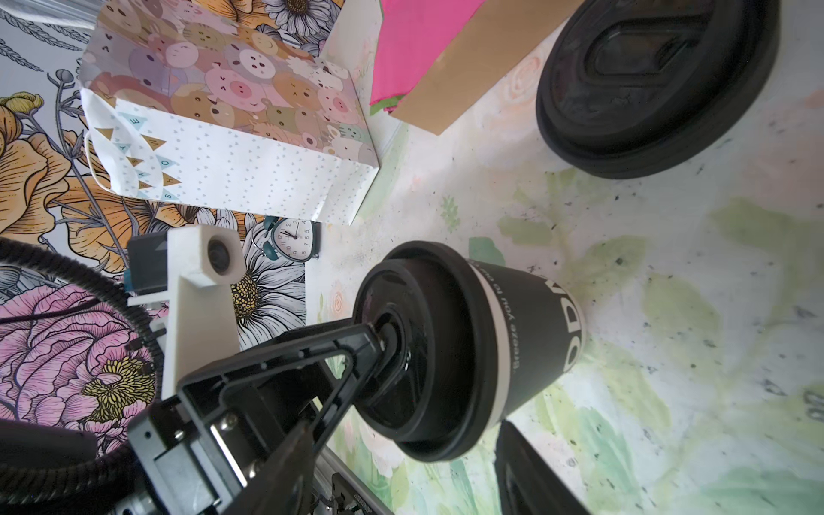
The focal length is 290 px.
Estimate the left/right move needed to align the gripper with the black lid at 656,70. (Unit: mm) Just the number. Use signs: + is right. 107
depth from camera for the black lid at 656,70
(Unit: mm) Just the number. 124
